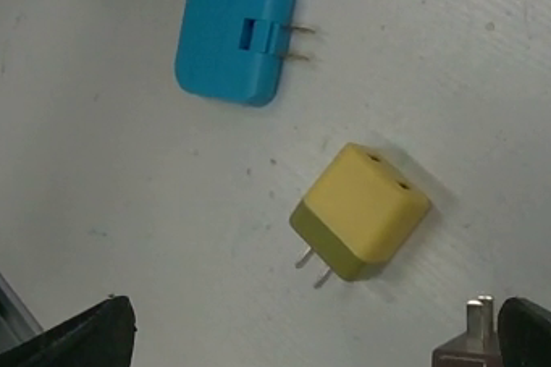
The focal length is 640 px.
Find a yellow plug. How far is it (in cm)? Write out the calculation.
Position in the image: (361, 209)
Opposite edges: (322, 258), (395, 168)
Span in pixels = sqrt((395 - 322)^2 + (258 - 168)^2) = 116 px
Real span ≈ 4.8 cm
Distance = focal length * real span / span in pixels = 640 * 4.8 / 116 = 26.5 cm
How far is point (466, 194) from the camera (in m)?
0.259
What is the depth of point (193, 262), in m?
0.337
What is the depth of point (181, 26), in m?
0.314
